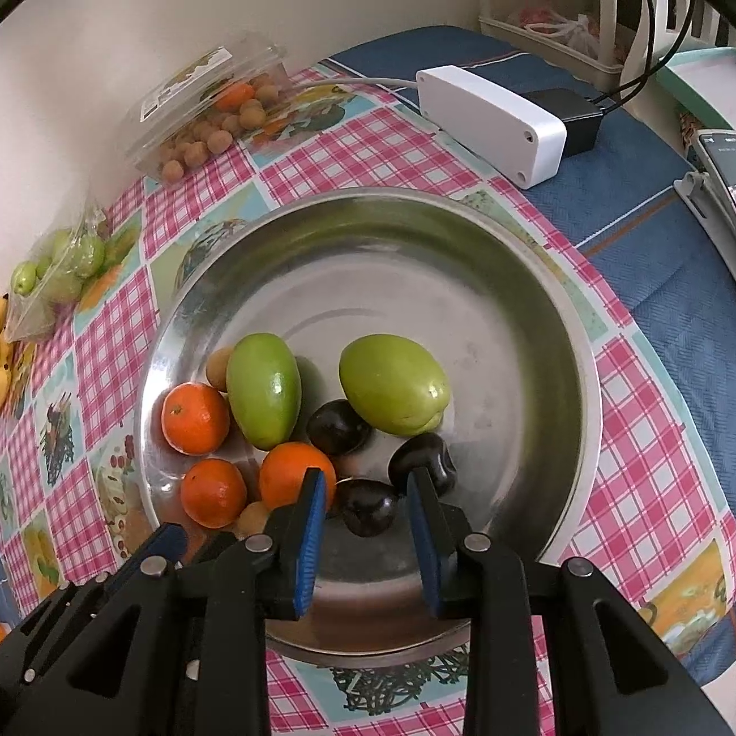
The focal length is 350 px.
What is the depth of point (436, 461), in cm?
13.3
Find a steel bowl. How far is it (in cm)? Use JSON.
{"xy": [366, 196], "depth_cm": 16.2}
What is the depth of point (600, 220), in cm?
15.6
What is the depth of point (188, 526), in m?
0.161
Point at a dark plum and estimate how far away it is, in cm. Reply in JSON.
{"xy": [368, 507], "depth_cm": 13.7}
